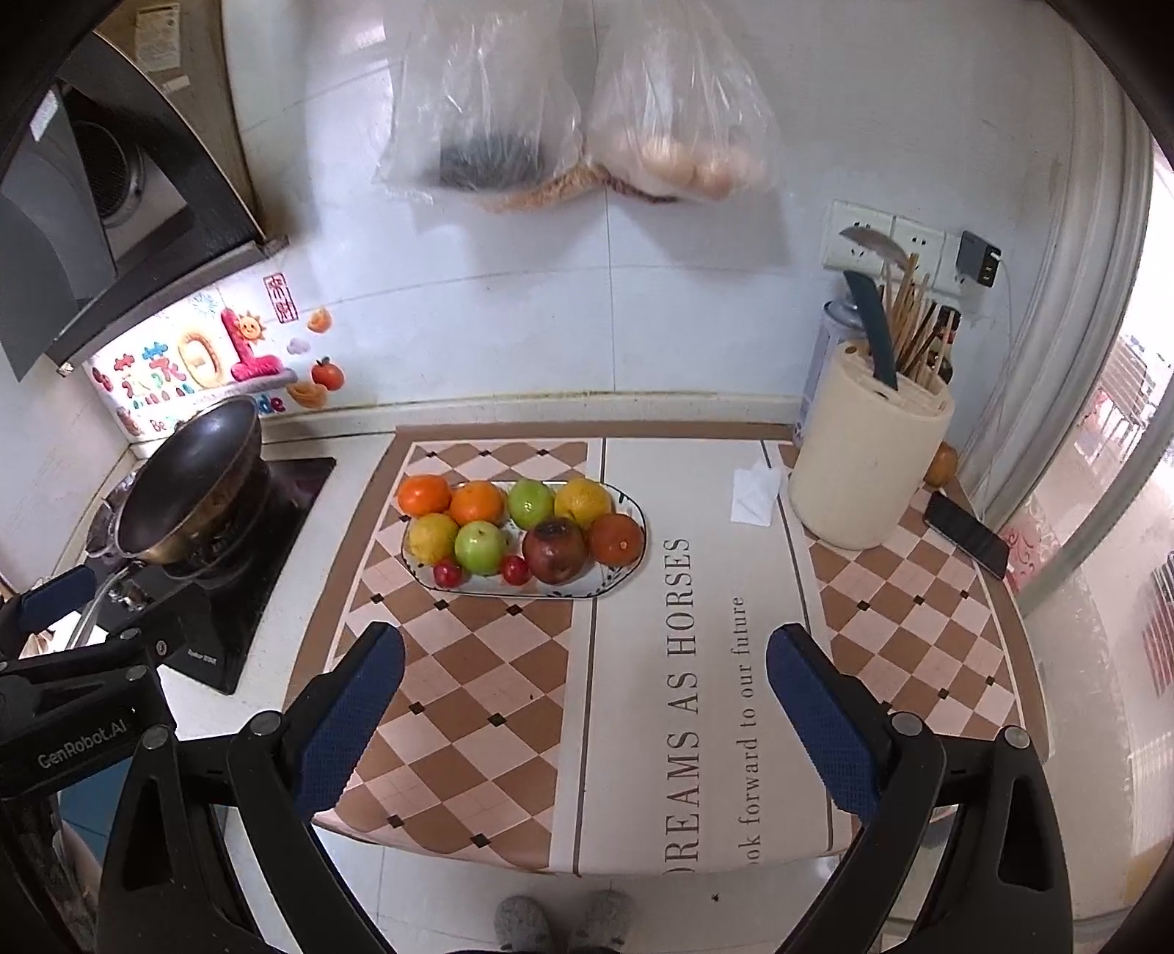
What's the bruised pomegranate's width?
roughly 6.3 centimeters
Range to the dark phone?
roughly 45.9 centimeters
